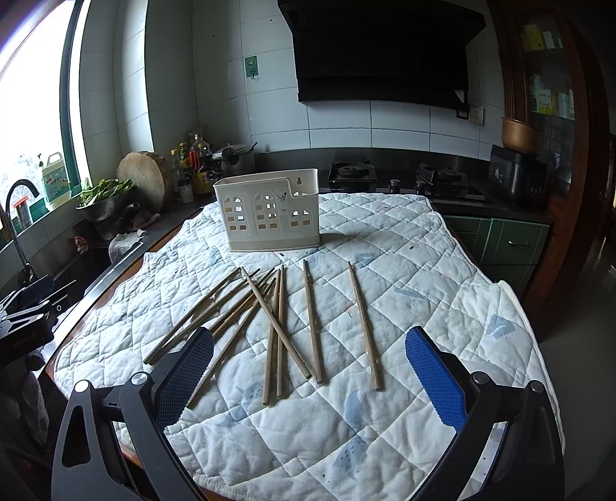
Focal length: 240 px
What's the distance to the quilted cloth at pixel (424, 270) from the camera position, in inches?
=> 14.4 inches
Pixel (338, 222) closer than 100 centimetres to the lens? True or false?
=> true
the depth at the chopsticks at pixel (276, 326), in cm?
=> 28.4 centimetres
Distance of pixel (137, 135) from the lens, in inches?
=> 30.9 inches
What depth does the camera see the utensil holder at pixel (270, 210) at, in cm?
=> 41.5 centimetres
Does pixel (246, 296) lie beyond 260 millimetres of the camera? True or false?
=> true
